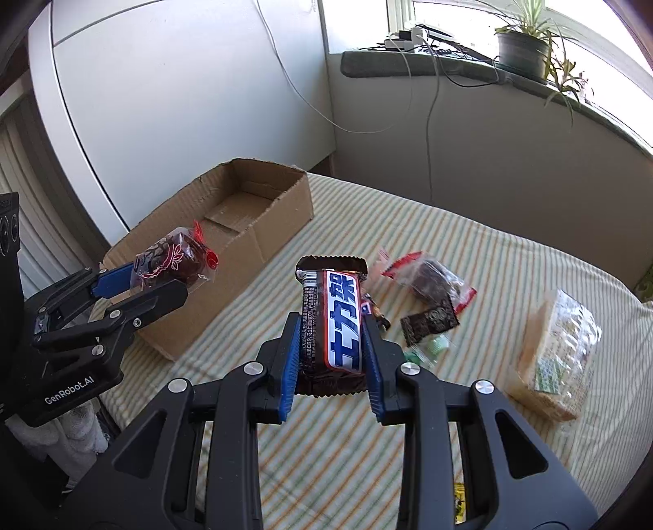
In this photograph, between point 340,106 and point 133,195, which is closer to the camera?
point 133,195

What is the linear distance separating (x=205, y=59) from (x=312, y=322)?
460 millimetres

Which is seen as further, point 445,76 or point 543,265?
point 445,76

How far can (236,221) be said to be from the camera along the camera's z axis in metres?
0.325

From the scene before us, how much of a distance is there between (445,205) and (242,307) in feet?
1.989

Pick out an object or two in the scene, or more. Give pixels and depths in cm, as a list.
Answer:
- chocolate bar (332, 322): 10.8 cm

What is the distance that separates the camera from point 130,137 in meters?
0.256

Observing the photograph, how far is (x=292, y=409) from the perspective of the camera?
0.555ft

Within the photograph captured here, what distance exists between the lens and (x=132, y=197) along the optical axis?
29.9cm

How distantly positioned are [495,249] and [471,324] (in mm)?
111

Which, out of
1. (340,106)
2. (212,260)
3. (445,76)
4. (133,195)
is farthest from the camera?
(340,106)

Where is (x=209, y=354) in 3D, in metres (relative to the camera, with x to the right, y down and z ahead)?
(-0.110, 0.090, 0.205)

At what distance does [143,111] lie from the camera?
254mm

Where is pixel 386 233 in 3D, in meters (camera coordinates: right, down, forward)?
(0.069, -0.028, 0.287)

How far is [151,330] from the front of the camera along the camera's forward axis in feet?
0.541

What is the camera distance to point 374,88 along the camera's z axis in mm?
531

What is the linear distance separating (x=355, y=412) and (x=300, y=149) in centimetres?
60.4

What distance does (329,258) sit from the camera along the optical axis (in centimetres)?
14.1
